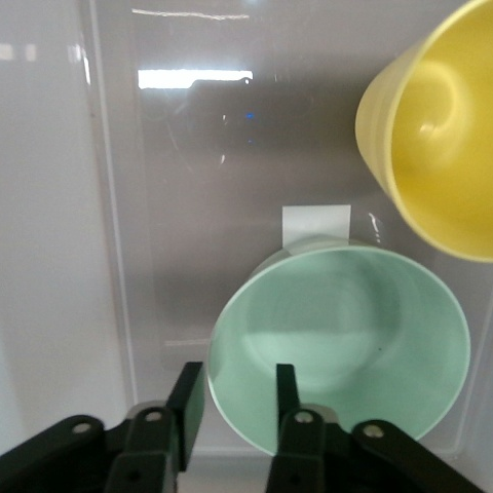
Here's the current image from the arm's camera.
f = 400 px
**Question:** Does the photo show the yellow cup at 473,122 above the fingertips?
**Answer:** Yes.

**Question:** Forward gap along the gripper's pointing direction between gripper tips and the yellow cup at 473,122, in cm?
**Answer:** 3.1 centimetres.

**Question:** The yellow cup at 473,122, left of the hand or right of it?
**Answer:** Right.

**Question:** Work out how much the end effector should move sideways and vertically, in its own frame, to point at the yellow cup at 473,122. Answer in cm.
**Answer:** 10.8 centimetres right and 12.0 centimetres up.

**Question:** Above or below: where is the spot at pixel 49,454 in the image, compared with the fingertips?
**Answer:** Below.

